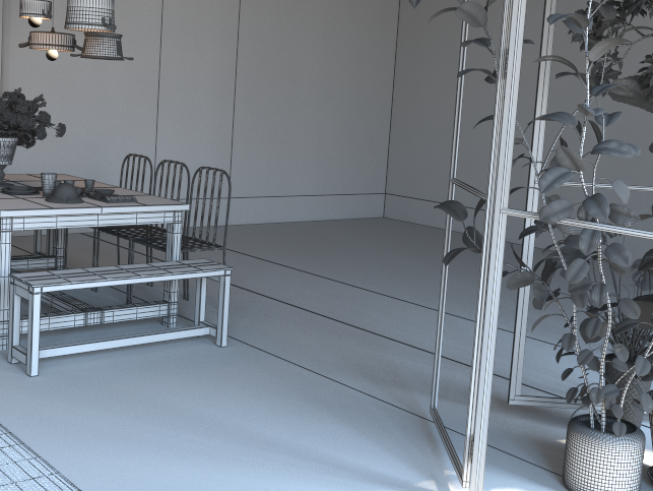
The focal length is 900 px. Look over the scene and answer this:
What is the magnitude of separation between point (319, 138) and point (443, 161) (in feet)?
5.06

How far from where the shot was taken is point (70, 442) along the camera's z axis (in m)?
3.77

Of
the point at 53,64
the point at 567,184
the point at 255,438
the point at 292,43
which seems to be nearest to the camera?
the point at 255,438

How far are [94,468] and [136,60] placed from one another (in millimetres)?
6252

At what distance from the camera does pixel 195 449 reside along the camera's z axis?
150 inches

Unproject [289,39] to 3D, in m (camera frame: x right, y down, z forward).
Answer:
(-0.42, -2.39, 10.34)

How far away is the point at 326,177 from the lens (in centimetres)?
1109

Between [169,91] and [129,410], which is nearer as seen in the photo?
[129,410]

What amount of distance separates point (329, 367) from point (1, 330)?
72.3 inches

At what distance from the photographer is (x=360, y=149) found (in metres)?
11.4

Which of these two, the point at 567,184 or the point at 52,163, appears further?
the point at 52,163

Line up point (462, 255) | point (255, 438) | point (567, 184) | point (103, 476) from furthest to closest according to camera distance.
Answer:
point (462, 255), point (567, 184), point (255, 438), point (103, 476)

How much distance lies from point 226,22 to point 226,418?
643 cm

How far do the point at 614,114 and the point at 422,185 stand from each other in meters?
8.28

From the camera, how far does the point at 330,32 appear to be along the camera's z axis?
10745mm

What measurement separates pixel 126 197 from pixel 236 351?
1.15 m

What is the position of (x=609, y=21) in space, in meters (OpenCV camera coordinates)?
(1.25, -0.99, 4.01)

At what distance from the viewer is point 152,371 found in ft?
15.7

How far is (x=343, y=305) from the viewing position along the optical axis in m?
6.66

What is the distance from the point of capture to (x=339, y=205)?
11316mm

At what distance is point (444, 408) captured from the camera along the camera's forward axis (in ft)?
15.1

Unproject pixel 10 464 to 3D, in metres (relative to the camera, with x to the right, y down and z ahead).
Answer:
(-1.24, 0.86, 3.50)

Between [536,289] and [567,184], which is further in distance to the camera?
[567,184]
